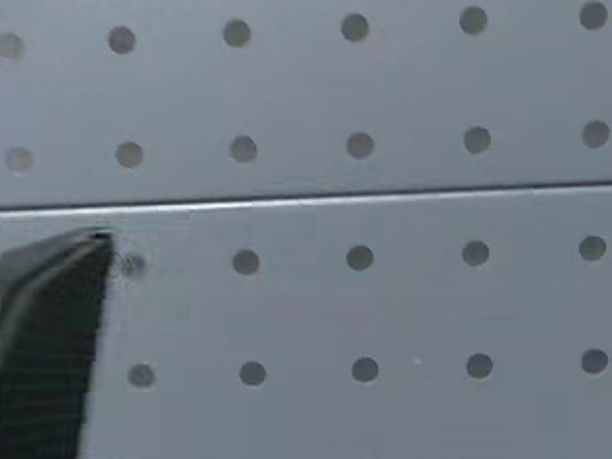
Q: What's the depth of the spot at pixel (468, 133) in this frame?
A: About 17.7 centimeters
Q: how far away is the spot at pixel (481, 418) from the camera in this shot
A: About 18.5 centimeters
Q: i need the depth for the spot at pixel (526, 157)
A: About 17.7 centimeters
